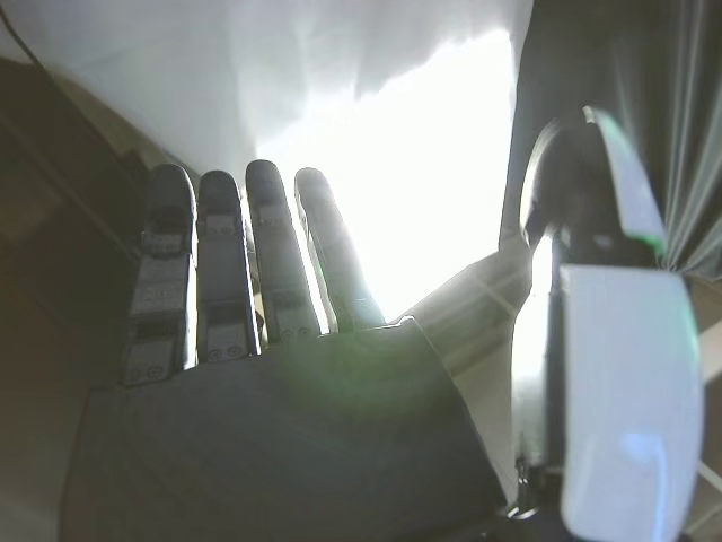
Prompt: Which is the closer of the two, the surface at <168, 33> or the surface at <650, 145>?
Options: the surface at <168, 33> | the surface at <650, 145>
Response: the surface at <168, 33>

Prompt: Along the viewing direction, how far away is the surface at <184, 102>?
Options: 747 millimeters | 462 millimeters | 1960 millimeters | 1210 millimeters
Response: 462 millimeters

Prompt: Estimate the camera's range to the surface at <357, 111>.
Options: 2210 millimeters | 601 millimeters | 1152 millimeters | 4240 millimeters
Response: 601 millimeters

